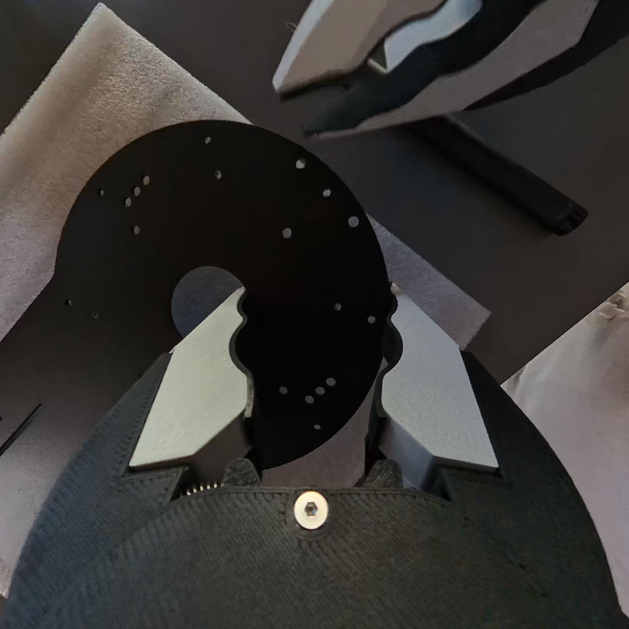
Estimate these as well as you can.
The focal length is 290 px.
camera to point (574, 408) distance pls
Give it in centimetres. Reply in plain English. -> In camera coordinates, point (574, 408) has a depth of 18.7 centimetres.
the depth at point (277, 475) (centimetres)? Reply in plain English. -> Along the camera's viewing axis, point (277, 475) is 17.0 centimetres out.
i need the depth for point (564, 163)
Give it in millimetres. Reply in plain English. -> Point (564, 163) has a depth from the camera of 160 millimetres.
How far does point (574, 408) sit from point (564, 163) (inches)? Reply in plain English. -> Measured point to point, point (564, 163) and point (574, 408) are 6.1 inches apart.
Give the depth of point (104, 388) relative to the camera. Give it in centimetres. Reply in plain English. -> Along the camera's viewing axis, point (104, 388) is 14.6 centimetres out.
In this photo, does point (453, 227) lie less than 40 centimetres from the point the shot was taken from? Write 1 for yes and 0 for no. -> 1
